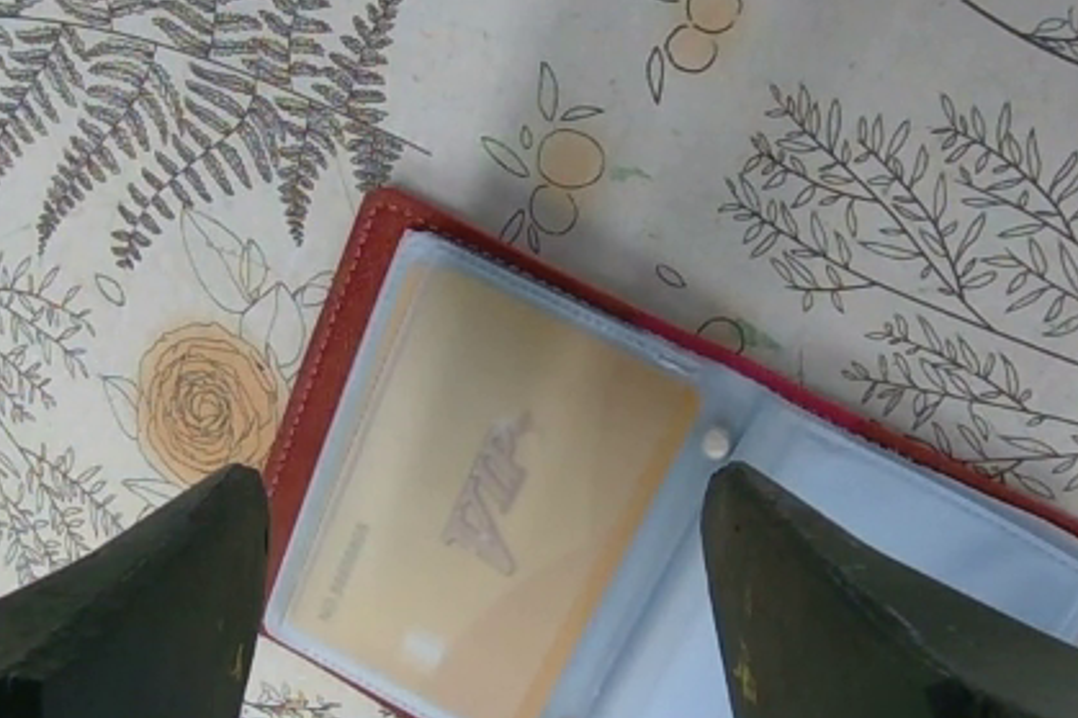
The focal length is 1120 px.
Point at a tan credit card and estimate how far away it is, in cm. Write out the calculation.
Pixel: (520, 436)
Edges: (354, 434), (613, 572)
Size in pixels = √((613 - 354)² + (572 - 434)²) = 293 px
Actual size ≈ 5.7 cm
Depth = focal length × actual size / size in pixels = 1120 × 5.7 / 293 = 21.8 cm
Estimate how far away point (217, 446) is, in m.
0.25
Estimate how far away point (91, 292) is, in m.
0.25
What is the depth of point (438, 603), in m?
0.22
